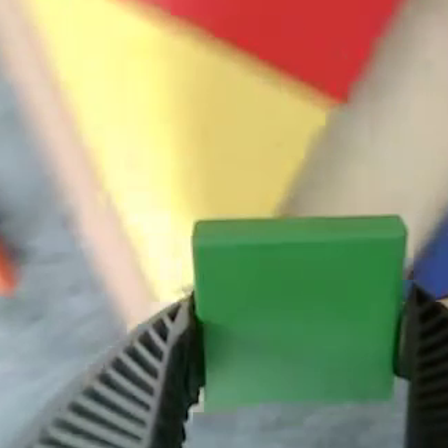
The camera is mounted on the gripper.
Q: I'd like the distance from the camera to the green square.
A: Its depth is about 112 millimeters.
Q: Grasp planning: width of the green square?
A: Approximately 37 millimeters.
